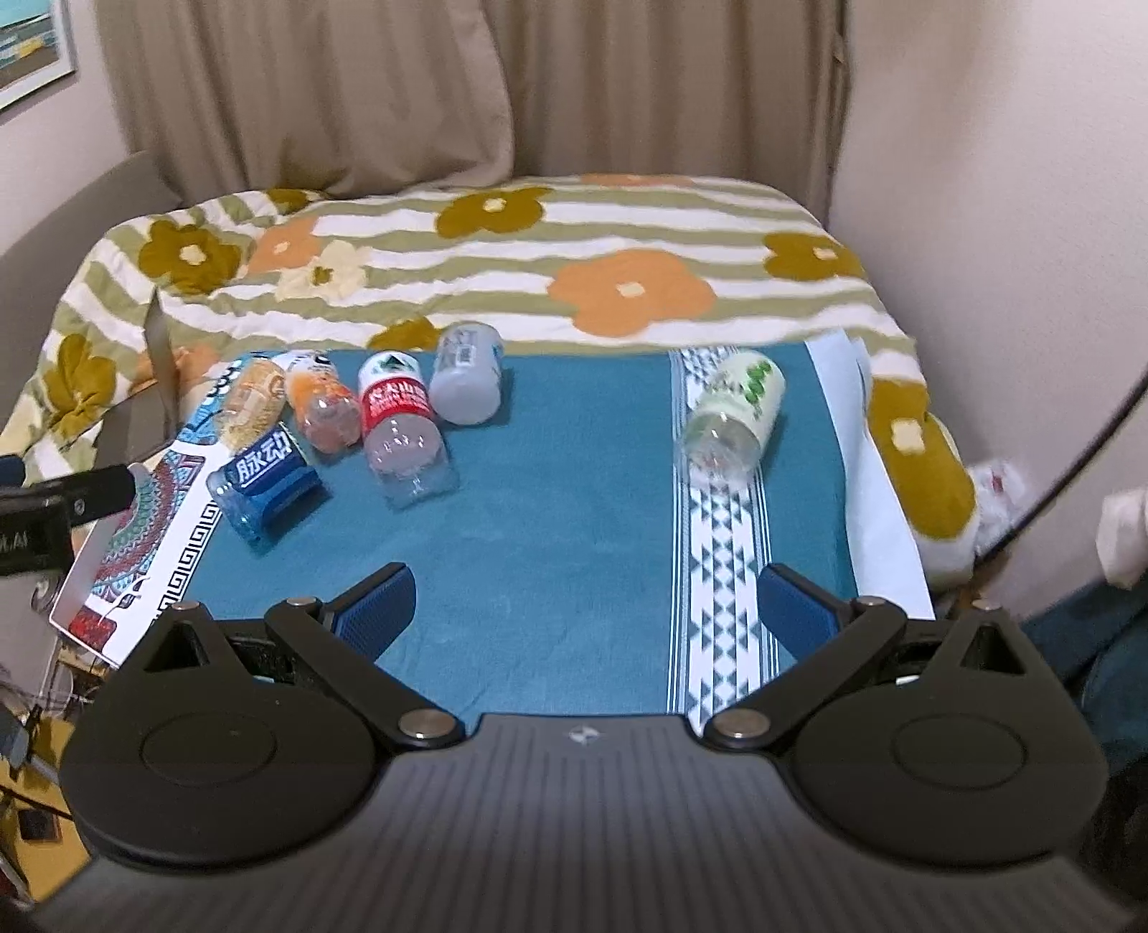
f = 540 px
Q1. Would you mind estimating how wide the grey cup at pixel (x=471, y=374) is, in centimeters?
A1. My estimate is 5.8 cm.

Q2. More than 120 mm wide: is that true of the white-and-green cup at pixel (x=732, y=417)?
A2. no

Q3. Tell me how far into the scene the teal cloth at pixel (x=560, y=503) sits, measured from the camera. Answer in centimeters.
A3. I'd say 39.8 cm.

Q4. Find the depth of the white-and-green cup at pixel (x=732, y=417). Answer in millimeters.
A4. I'd estimate 365 mm.

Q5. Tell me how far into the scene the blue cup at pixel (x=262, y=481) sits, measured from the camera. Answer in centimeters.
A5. I'd say 35.7 cm.

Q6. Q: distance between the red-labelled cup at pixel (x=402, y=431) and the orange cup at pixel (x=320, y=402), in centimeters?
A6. About 9.3 cm, straight-line.

